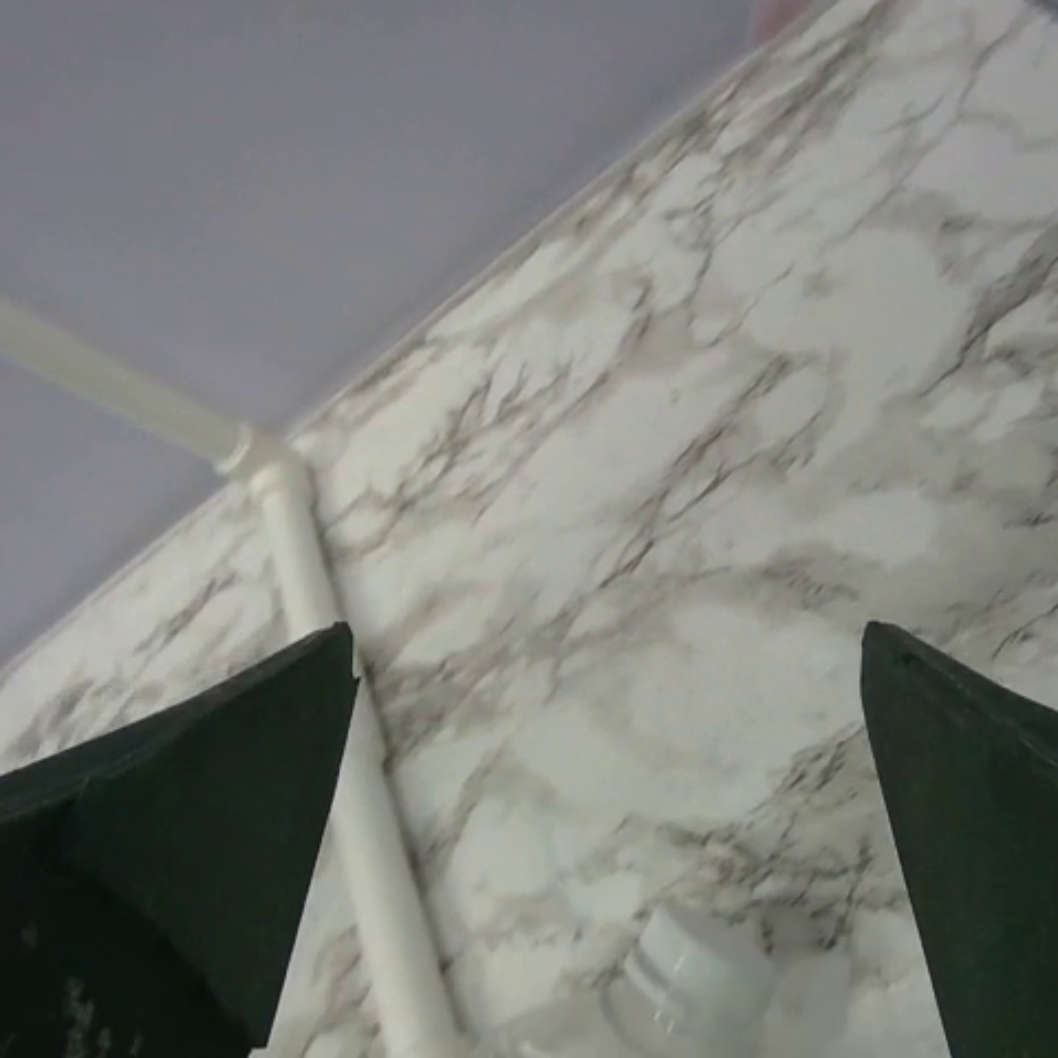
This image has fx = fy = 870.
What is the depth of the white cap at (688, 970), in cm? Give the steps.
Physical span ≈ 3.8 cm
Edge pixels: (639, 942), (763, 1013)
Span in pixels = sqrt((763 - 639)^2 + (1013 - 942)^2) = 143 px
Distance from the camera = focal length * physical span / span in pixels = 870 * 3.8 / 143 = 23.1 cm
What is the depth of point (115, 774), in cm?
8.7
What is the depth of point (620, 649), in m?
0.357
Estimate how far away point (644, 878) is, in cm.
31.1
